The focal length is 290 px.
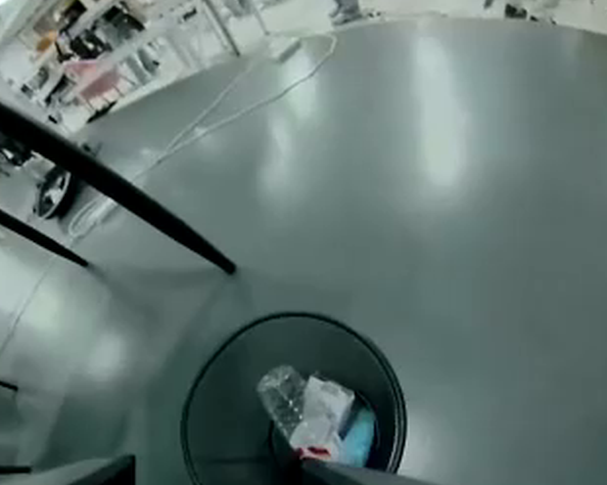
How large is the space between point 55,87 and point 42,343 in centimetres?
249.0

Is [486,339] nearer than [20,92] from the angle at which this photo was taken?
Yes

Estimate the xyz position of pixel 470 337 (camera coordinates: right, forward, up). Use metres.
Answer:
(0.303, 0.502, -0.151)

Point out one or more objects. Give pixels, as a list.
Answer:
- trash bin [232, 446]

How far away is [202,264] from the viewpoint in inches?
30.35

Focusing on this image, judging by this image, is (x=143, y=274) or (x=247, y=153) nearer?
(x=143, y=274)

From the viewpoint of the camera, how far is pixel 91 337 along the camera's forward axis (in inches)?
28.61

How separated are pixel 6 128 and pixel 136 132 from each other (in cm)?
151.0

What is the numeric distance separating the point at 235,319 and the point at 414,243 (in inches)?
16.52

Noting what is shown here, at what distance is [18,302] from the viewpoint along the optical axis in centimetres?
101.6

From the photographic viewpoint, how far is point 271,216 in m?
0.808

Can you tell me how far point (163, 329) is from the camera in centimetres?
67.2

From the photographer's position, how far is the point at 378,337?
0.541 metres

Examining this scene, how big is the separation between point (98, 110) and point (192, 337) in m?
3.415

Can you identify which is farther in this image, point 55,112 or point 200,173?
point 55,112

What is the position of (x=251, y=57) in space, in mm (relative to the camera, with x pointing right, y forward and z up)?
(-240, 1631, 1065)

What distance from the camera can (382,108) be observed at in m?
0.977

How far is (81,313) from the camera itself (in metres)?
0.804
